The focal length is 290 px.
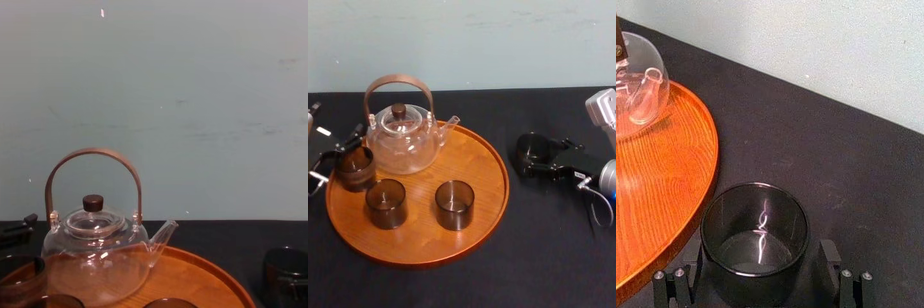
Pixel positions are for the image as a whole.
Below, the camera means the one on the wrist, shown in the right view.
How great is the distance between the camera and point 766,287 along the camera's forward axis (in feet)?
0.551

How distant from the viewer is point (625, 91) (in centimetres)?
26.1

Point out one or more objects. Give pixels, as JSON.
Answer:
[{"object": "glass", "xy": [755, 231]}]

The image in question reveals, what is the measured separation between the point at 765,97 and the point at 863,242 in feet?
0.711

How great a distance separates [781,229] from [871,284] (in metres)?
0.081

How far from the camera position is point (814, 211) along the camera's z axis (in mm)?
247

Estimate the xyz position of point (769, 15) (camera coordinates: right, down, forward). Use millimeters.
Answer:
(-1, -177, 375)

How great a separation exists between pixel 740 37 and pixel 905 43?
0.733ft

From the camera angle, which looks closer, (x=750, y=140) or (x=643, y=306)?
(x=643, y=306)

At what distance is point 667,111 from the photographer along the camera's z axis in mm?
338

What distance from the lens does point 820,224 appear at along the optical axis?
0.238 m

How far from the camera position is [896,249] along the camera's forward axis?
22.5 centimetres

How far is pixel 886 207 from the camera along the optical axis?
0.832 feet

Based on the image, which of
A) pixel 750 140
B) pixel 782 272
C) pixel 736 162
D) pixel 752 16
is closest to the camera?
pixel 782 272

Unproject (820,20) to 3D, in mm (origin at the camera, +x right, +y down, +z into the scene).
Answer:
(58, -153, 340)

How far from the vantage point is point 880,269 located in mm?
213

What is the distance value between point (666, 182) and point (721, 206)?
0.283ft

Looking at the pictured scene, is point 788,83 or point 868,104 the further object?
point 788,83
